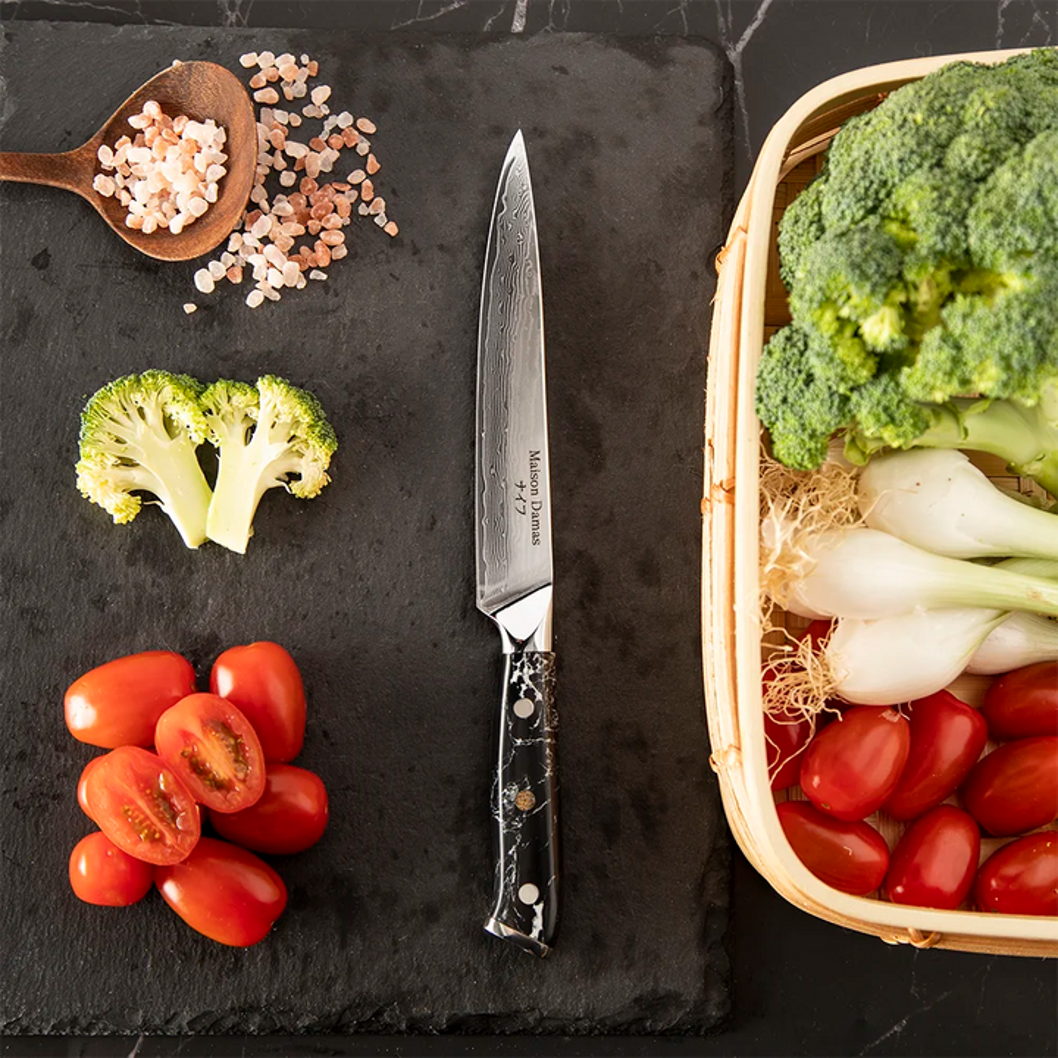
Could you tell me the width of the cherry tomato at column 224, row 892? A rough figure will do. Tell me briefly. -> Just about 1 in.
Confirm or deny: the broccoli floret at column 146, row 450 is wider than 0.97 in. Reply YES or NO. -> YES.
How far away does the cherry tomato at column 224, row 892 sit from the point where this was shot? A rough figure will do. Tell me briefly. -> Looks like 17 in.
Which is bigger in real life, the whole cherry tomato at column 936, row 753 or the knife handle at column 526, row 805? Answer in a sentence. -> The knife handle comes out bigger.
